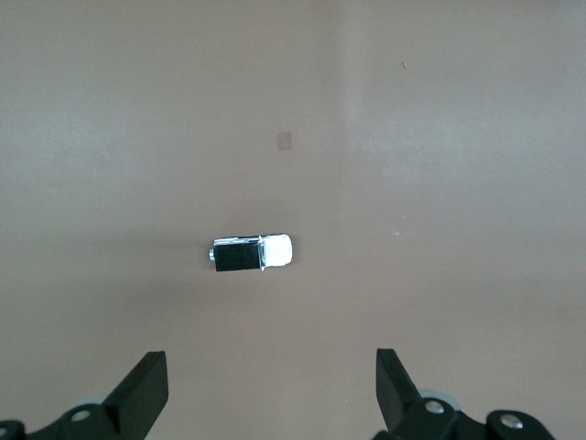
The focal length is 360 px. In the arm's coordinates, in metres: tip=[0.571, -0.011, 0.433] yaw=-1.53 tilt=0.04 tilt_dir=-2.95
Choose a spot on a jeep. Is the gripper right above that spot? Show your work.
Jeep: pixel (252, 254)
Where the gripper would land: (288, 227)
Gap right in the image ≈ -0.056 m
Gap up in the image ≈ -0.035 m
Image right, in the arm's axes = (cos(yaw), sin(yaw)) = (cos(-1.53), sin(-1.53)) = (0.041, -0.999)
Image up, in the arm's axes = (-sin(yaw), cos(yaw)) = (0.999, 0.041)
Move = gap right × image right + gap up × image up = -0.056 × (0.041, -0.999) + (-0.035) × (0.999, 0.041) = (-0.037, 0.055) m
New position = tip + move = (0.571, -0.011) + (-0.037, 0.055) = (0.534, 0.044) m
Length of the move = √((-0.037)² + 0.055²) = 0.066 m
Lined up (within 0.02 m)? 0.066 ≥ 0.02, so no
